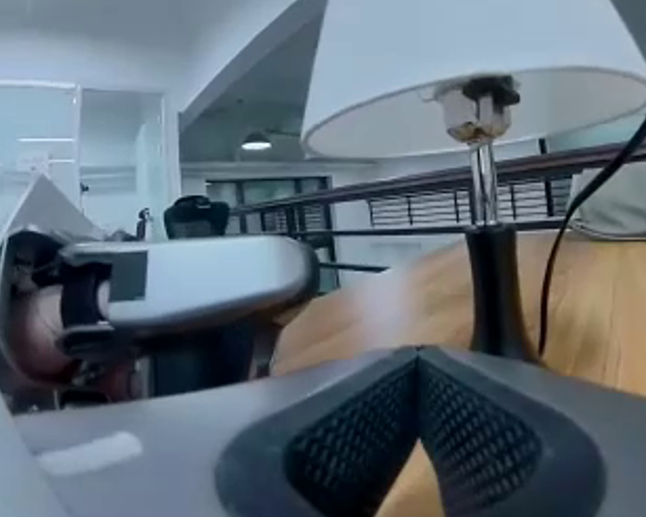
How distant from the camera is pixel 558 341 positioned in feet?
0.87

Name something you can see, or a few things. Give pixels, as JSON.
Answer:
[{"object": "lamp", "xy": [485, 1]}]

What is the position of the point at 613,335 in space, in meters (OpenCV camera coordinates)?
(0.278, 0.094, 0.236)

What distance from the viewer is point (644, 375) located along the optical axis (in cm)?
17.2

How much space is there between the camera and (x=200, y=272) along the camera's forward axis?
5.05 inches

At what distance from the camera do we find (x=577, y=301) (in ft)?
1.06

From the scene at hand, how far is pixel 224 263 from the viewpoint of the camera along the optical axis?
0.13m

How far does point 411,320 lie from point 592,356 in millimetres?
224

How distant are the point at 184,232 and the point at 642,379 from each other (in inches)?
89.45

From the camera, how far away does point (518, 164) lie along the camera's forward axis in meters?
0.84

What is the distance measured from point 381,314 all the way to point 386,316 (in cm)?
1.4

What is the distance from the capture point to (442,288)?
497 millimetres

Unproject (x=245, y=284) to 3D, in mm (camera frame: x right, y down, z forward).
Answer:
(-29, 10, 127)

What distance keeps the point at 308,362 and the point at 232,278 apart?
258mm

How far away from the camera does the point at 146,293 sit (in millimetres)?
124
